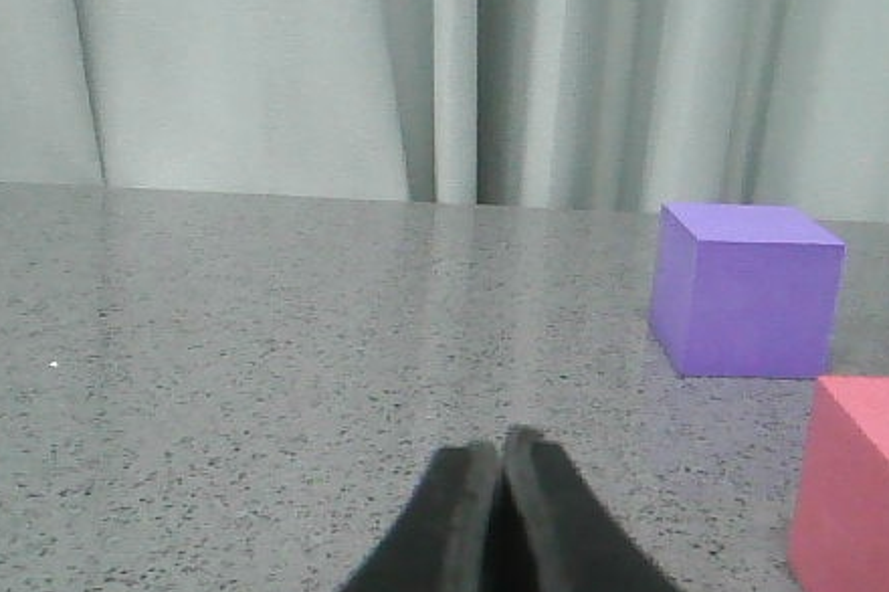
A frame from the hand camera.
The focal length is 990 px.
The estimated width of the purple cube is 82 millimetres.
